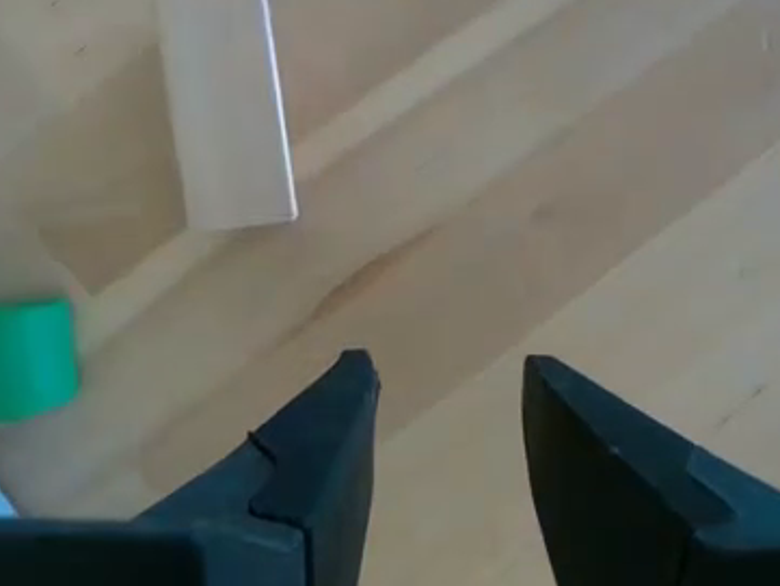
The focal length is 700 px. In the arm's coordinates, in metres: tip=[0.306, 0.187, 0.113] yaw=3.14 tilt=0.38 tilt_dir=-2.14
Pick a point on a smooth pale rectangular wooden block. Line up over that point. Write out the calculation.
Smooth pale rectangular wooden block: at (227, 107)
Going straight down, the gripper lands at: (344, 315)
Gap right in the picture ≈ -0.035 m
Gap up in the picture ≈ 0.058 m
Picture right, in the arm's axes = (cos(yaw), sin(yaw)) = (cos(3.14), sin(3.14)) = (-1.000, 0.002)
Picture up, in the arm's axes = (-sin(yaw), cos(yaw)) = (-0.002, -1.000)
Move = gap right * picture right + gap up * picture up = -0.035 * (-1.000, 0.002) + 0.058 * (-0.002, -1.000) = (0.035, -0.058) m
Goal = tip + move = (0.306, 0.187) + (0.035, -0.058) = (0.341, 0.129) m
Length of the move = sqrt(0.035^2 + (-0.058)^2) = 0.068 m
Lined up before the move (within 0.02 m)? 0.068 >= 0.02, so no
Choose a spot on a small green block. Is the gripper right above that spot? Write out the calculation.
Small green block: at (3, 357)
Going straight down, the gripper lands at: (344, 315)
Gap right in the picture ≈ -0.097 m
Gap up in the picture ≈ -0.009 m
Picture right, in the arm's axes = (cos(yaw), sin(yaw)) = (cos(3.14), sin(3.14)) = (-1.000, 0.002)
Picture up, in the arm's axes = (-sin(yaw), cos(yaw)) = (-0.002, -1.000)
Move = gap right * picture right + gap up * picture up = -0.097 * (-1.000, 0.002) + (-0.009) * (-0.002, -1.000) = (0.097, 0.009) m
Goal = tip + move = (0.306, 0.187) + (0.097, 0.009) = (0.403, 0.196) m
Length of the move = sqrt(0.097^2 + 0.009^2) = 0.097 m
Lined up (within 0.02 m)? 0.097 >= 0.02, so no
